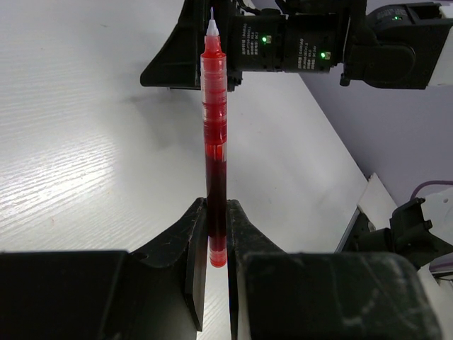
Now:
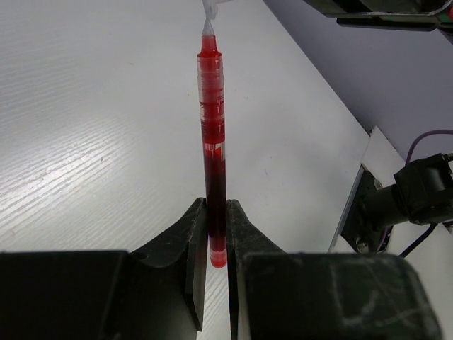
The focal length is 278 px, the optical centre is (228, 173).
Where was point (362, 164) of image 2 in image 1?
[358, 206]
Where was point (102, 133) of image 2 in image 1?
[135, 146]
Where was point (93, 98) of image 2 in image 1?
[130, 116]
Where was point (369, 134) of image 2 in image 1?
[368, 180]
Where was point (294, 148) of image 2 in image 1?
[297, 182]
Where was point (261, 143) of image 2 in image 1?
[268, 174]
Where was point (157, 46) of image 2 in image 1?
hidden
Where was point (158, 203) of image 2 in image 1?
[174, 214]
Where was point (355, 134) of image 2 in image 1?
[355, 178]
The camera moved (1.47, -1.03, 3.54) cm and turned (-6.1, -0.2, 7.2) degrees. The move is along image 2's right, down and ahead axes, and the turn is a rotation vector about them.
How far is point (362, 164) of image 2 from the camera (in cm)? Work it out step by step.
Match in image 1: (358, 206)
Lens distortion: small
Corrected for the turn = (358, 206) rotated by (6.1, 0.2, -7.2) degrees = (360, 160)
Shift in y = 160 - 164 = -4 px, too small to triangulate
Estimated depth ~ 56.0 cm
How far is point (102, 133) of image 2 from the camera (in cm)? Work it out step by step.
Match in image 1: (135, 146)
Lens distortion: small
Corrected for the turn = (135, 146) rotated by (6.1, 0.2, -7.2) degrees = (130, 128)
Shift in x = 130 - 102 = 28 px
Pixels from centre = 130 - 228 = -98 px
Depth = (focal length * move right - pixels from centre * move ahead) / shift = (278 * 1.47 - (-98) * 3.54) / 28 = (408.66 - (-346.92)) / 28 = 755.58 / 28 = 27.0 cm
